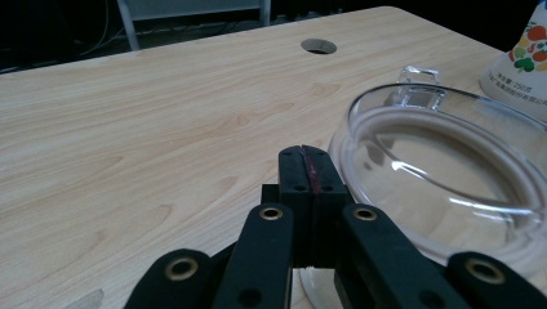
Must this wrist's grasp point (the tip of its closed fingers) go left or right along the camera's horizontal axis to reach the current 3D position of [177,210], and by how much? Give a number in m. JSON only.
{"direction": "left", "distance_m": 0.075}

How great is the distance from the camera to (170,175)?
0.208m

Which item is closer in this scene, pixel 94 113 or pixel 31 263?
pixel 31 263

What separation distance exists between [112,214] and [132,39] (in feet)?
4.589

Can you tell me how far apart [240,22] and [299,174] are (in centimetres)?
187.3

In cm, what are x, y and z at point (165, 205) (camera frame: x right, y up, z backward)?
(-7.4, -3.5, -19.1)

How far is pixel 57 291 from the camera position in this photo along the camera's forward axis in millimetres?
149

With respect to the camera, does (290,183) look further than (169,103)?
No

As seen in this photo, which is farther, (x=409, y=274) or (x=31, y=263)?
(x=31, y=263)

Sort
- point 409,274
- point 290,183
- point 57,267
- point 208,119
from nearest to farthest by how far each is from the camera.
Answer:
point 409,274, point 290,183, point 57,267, point 208,119

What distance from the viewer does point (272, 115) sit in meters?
0.268

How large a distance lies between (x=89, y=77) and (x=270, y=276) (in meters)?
0.322

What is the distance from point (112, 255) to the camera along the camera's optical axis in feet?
0.539

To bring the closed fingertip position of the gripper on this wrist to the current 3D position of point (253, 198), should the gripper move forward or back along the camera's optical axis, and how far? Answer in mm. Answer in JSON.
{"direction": "forward", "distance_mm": 87}

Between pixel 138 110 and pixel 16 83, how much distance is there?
13.2 centimetres

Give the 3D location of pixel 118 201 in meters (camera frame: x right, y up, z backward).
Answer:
(-0.106, -0.032, -0.190)

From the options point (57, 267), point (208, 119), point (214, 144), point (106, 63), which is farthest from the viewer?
point (106, 63)

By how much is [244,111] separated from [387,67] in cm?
20.4

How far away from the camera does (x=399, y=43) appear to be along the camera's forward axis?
1.343ft

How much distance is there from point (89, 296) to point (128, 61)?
10.21 inches

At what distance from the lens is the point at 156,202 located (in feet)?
0.628

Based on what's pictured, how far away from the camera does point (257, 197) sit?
0.659ft

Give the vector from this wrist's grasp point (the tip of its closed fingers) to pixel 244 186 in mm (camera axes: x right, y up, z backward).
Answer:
(-31, -16, -94)

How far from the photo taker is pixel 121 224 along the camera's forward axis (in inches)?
7.02

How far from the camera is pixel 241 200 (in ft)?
0.650

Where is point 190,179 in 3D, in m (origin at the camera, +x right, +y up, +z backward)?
(-0.062, -0.018, -0.207)

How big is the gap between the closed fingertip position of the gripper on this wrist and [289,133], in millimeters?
141
